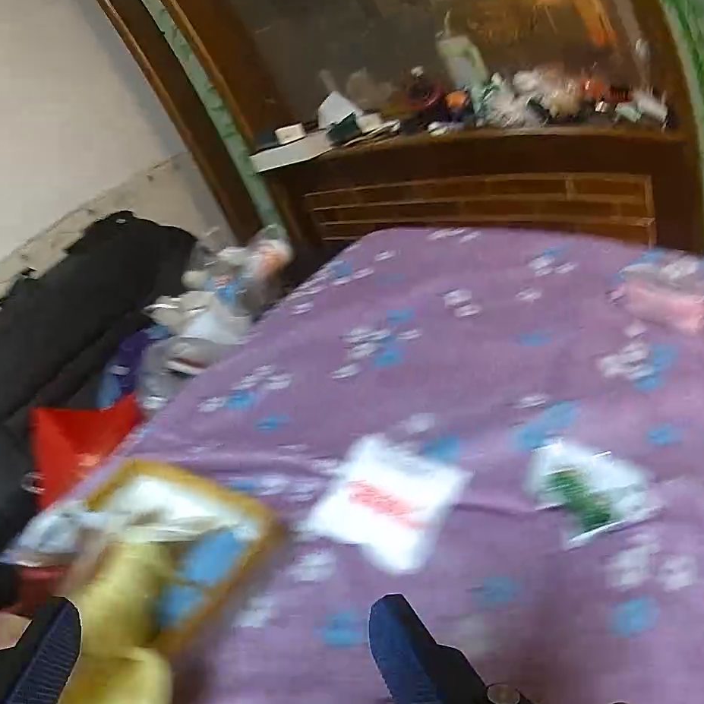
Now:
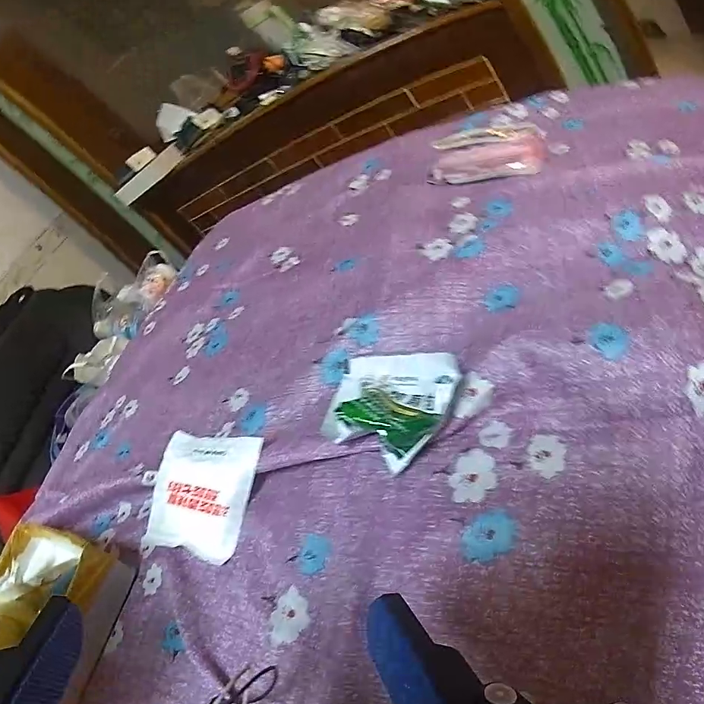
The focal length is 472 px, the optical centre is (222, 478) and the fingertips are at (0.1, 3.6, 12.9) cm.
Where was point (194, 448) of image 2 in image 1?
[391, 458]
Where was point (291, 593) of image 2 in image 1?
[471, 619]
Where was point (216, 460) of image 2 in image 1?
[416, 477]
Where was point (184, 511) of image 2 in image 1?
[370, 512]
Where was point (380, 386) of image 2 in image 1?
[577, 472]
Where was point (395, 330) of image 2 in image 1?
[579, 425]
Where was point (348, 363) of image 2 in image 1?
[546, 439]
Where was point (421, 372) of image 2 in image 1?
[611, 475]
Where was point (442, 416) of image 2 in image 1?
[617, 516]
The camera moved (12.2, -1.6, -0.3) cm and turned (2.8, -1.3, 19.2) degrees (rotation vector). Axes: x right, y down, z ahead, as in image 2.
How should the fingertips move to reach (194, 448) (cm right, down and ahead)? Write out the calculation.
In image 1: (391, 458)
Lens distortion: small
With the camera's turn undone = (391, 458) rotated by (-2.8, 1.3, -19.2) degrees = (390, 424)
Disparity in x = 390 − 194 = 196 px
Pixels from centre = 390 − 222 = 168 px
Depth = (focal length × move right − pixels from centre × move ahead) ÷ disparity = (472 × 12.2 − 168 × (-0.3)) ÷ 196 = (5758.4 − (-50.4)) ÷ 196 = 5808.8 ÷ 196 = 29.6 cm
Right of the camera = (x − centre x) × depth ÷ focal length = (194 − 222) × 29.6 ÷ 472 = -1.8 cm
Down from the camera = (y − centre y) × depth ÷ focal length = (448 − 478) × 29.6 ÷ 472 = -1.9 cm
From the fingertips = (right, down, depth) − fingertips = (-1.8, -1.9, 29.6) − (0.1, 3.6, 12.9) = (-1.9, -5.5, 16.7) cm
Between the fingers? no
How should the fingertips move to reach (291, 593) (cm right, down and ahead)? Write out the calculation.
In image 1: (471, 619)
Lens distortion: too large to triangulate
Estimated depth ≈ 20.7 cm
Right of the camera ≈ 3.1 cm
Down from the camera ≈ 5.2 cm
From the fingertips = (right, down, depth) − fingertips = (3.1, 5.2, 20.7) − (0.1, 3.6, 12.9) = (3.0, 1.6, 7.8) cm
Between the fingers? no
